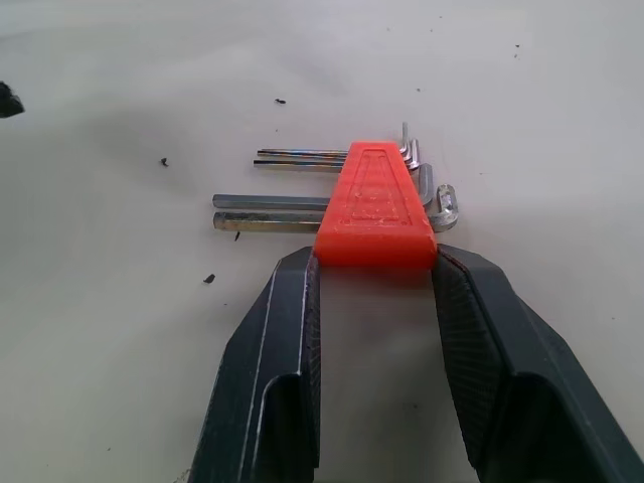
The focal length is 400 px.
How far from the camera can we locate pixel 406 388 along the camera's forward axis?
0.087 m

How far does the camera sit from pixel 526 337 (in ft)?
0.201

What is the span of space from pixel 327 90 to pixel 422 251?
3.61 inches

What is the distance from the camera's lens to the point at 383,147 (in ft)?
0.394

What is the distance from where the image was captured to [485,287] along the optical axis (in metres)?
0.070

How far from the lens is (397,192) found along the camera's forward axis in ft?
0.338

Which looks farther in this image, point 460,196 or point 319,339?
point 460,196

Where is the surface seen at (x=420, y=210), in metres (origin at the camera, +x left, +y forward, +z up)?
(-0.025, 0.097, 0.007)

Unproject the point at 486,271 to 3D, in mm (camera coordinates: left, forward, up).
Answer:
(-31, 74, -6)

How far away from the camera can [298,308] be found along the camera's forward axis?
69mm

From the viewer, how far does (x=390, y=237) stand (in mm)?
90

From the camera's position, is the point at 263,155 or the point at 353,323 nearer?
the point at 353,323

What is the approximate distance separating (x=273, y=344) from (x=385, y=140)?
9.4 centimetres

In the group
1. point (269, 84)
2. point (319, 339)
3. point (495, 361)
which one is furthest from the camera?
point (269, 84)

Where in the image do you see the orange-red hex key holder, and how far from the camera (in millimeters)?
[374,206], 99 millimeters

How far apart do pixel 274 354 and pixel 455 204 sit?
0.077 m

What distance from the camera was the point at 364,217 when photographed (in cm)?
9.5
